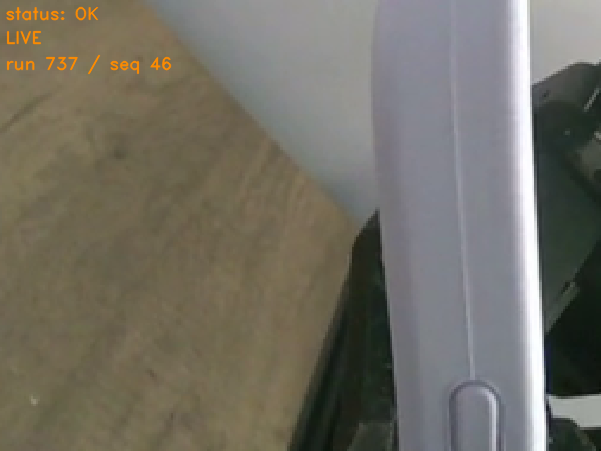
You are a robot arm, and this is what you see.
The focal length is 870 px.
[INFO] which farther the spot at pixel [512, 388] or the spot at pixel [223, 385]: The spot at pixel [223, 385].
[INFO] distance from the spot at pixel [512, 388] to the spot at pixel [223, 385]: 18.9 inches.
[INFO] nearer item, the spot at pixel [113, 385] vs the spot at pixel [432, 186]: The spot at pixel [432, 186].
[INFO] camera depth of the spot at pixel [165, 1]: 29.9 inches.
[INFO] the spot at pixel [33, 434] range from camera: 17.2 inches.
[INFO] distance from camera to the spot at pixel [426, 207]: 2.7 inches.
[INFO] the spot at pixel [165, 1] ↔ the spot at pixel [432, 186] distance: 28.6 inches.
